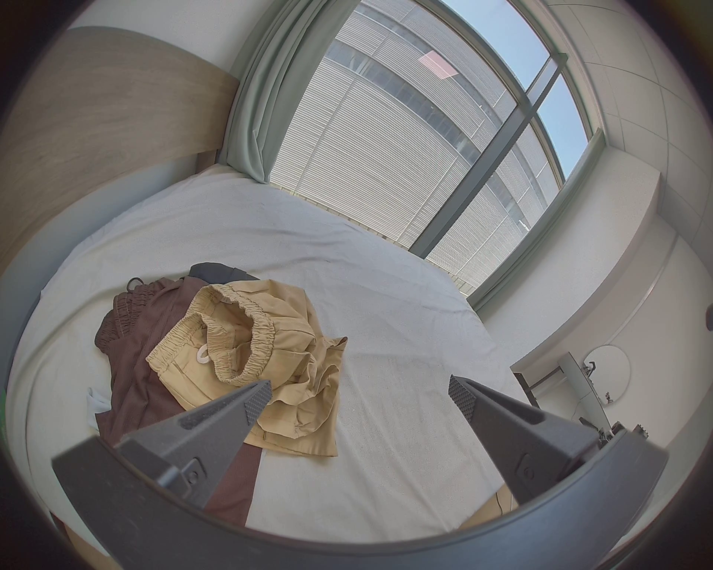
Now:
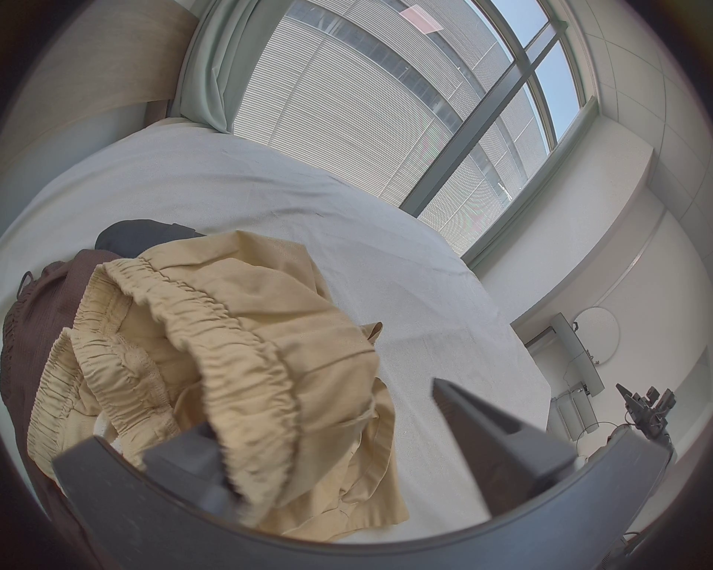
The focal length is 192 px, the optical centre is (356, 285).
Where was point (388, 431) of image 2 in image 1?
[333, 394]
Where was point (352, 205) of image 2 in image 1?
[358, 251]
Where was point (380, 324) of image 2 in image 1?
[346, 338]
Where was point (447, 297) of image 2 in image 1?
[428, 330]
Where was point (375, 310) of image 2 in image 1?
[353, 331]
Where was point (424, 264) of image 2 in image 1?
[414, 302]
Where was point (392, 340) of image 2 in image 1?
[359, 352]
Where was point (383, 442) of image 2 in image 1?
[329, 400]
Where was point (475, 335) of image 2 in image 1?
[449, 364]
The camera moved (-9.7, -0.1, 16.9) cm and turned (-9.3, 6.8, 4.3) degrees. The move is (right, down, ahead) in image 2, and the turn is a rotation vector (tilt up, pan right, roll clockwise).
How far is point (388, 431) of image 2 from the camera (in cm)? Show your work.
Same point in image 1: (333, 394)
Lens distortion: too large to triangulate
Estimated depth ≈ 16.3 cm
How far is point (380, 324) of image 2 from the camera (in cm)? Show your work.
Same point in image 1: (346, 338)
Lens distortion: small
Without the rotation = (346, 338) rotated by (9.3, -6.8, -4.3) degrees = (326, 307)
Parallax in x = 326 - 380 = -54 px
Pixels from centre = 326 - 356 = -30 px
Depth = (focal length · move right - pixels from centre · move ahead) / parallax = (192 · (-9.7) - (-30) · 16.9) / (-54) = (-1862.4 - (-507)) / (-54) = -1355.4 / (-54) = 25.1 cm
